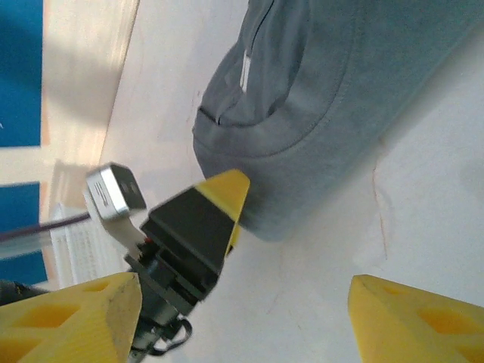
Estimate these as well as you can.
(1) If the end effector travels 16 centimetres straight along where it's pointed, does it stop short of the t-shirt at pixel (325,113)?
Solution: no
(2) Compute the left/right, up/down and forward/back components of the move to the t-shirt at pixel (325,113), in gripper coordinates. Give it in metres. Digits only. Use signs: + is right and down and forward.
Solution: (0.050, -0.027, 0.115)
